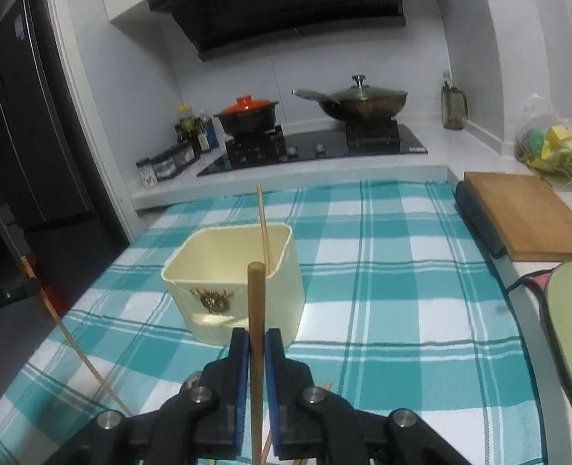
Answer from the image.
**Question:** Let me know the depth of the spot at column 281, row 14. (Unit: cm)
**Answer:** Approx. 90.7 centimetres

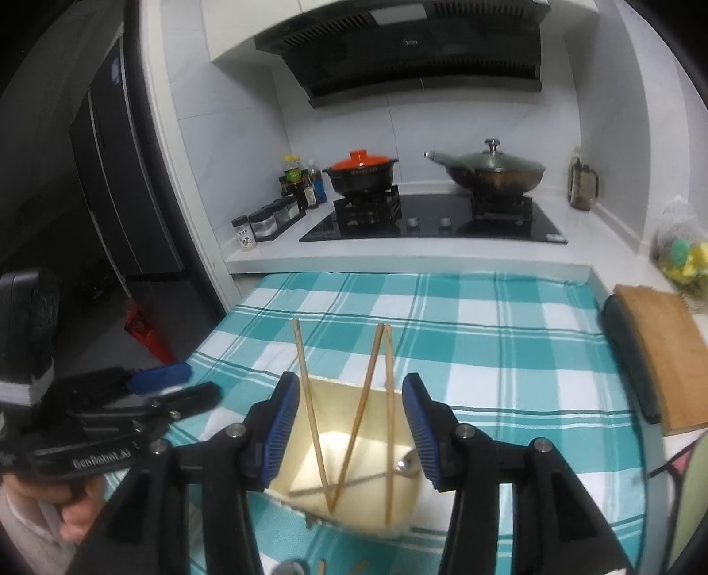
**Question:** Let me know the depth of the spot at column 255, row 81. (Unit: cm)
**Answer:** Approx. 77.3 centimetres

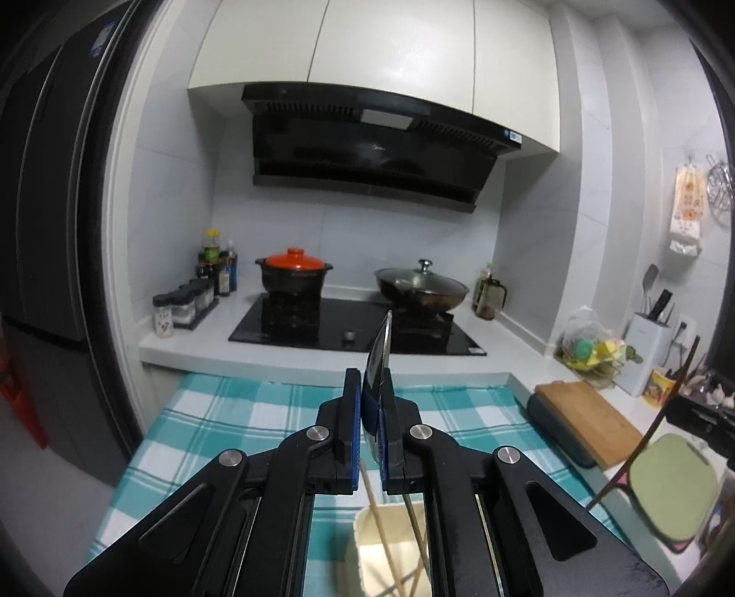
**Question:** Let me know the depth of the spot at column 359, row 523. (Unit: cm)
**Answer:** Approx. 23.0 centimetres

